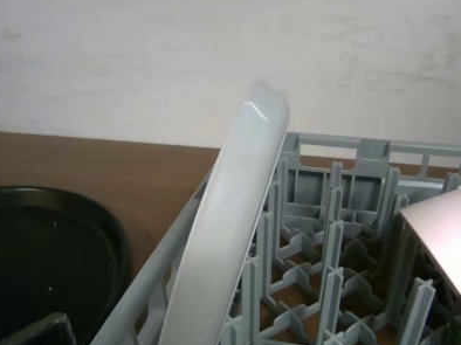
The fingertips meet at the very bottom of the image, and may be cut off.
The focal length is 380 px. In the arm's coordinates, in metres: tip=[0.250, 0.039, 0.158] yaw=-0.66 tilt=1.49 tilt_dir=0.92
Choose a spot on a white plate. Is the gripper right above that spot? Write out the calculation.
White plate: at (222, 230)
Spot straight below the gripper: below the image
Offset right in the image ≈ -0.011 m
Offset up in the image ≈ 0.048 m
Image right, in the arm's axes = (cos(yaw), sin(yaw)) = (cos(-0.66), sin(-0.66)) = (0.790, -0.613)
Image up, in the arm's axes = (-sin(yaw), cos(yaw)) = (0.613, 0.790)
Move = offset right * image right + offset up * image up = -0.011 * (0.790, -0.613) + 0.048 * (0.613, 0.790) = (0.021, 0.045) m
New position = tip + move = (0.250, 0.039) + (0.021, 0.045) = (0.271, 0.084) m
Distance to move = sqrt(0.021^2 + 0.045^2) = 0.050 m
Lined up (within 0.02 m)? 0.050 >= 0.02, so no
